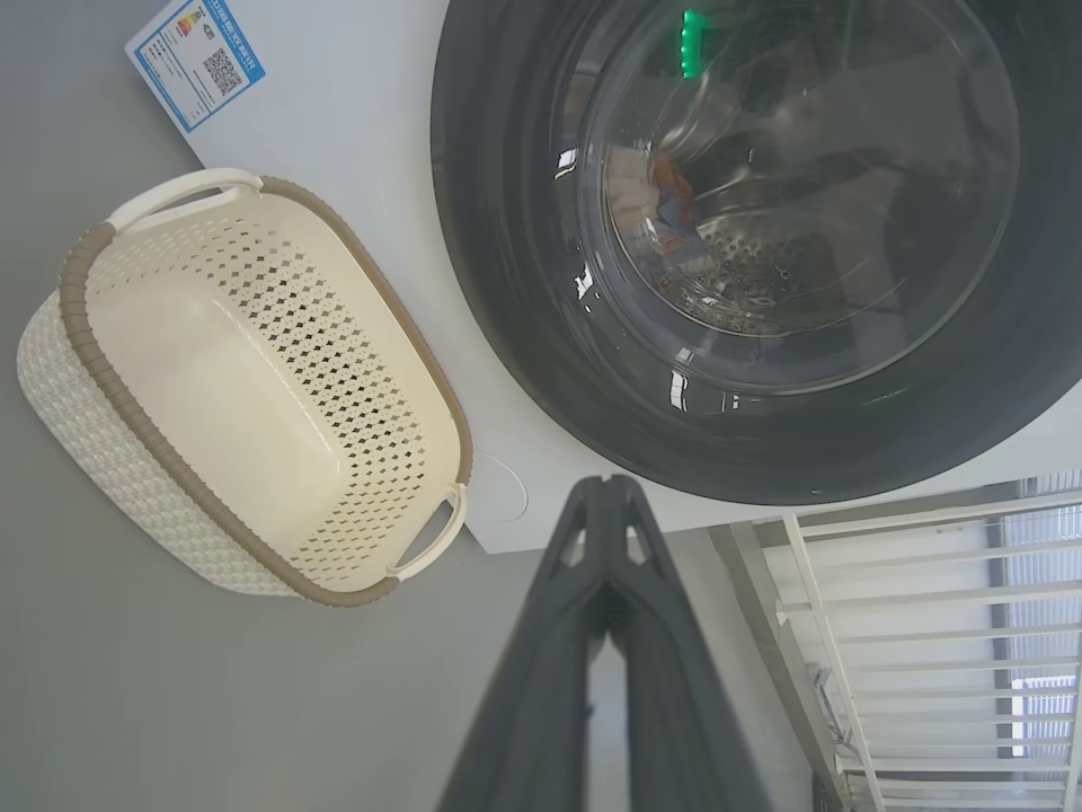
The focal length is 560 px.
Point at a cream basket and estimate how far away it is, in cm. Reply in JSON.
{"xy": [232, 381], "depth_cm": 46.5}
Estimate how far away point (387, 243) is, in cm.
45.5
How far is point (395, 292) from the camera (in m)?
0.469
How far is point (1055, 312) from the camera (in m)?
0.355
